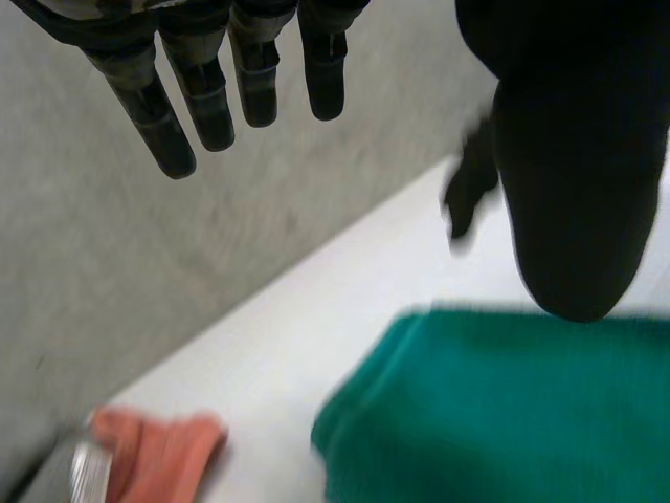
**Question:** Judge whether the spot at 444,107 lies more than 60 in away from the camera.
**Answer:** No.

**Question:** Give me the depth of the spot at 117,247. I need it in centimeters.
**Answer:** 59.1 cm.

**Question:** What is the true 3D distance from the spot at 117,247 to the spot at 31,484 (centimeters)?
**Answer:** 39.5 cm.

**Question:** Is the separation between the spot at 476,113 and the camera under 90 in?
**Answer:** Yes.

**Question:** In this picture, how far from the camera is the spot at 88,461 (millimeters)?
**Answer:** 272 mm.

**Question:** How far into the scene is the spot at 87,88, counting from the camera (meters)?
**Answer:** 0.563 m.

